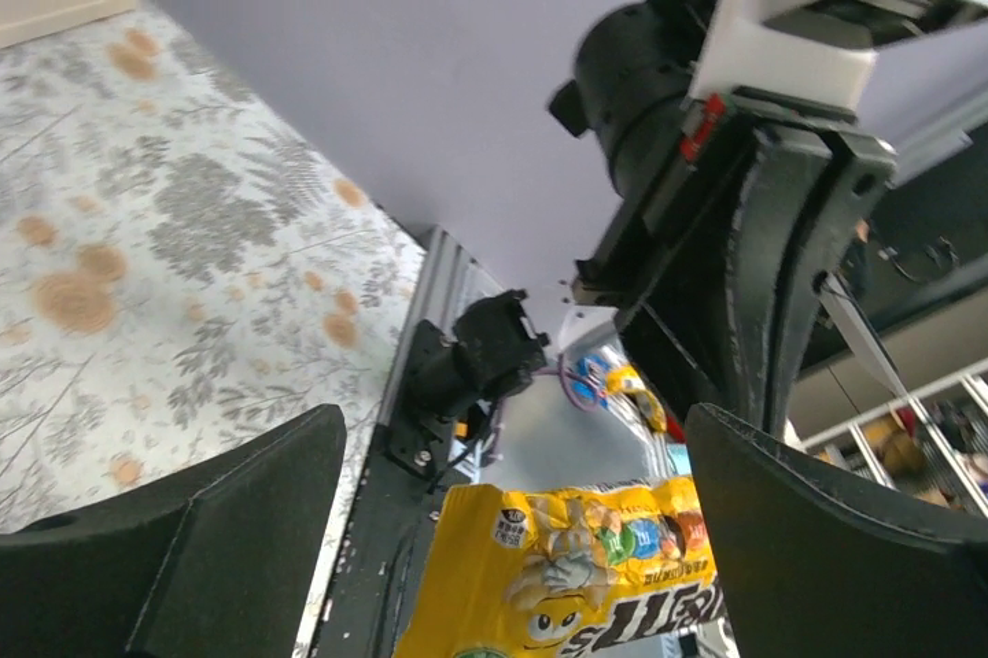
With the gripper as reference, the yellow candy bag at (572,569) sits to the right.
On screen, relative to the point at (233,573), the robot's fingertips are higher.
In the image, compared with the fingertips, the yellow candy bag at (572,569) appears lower.
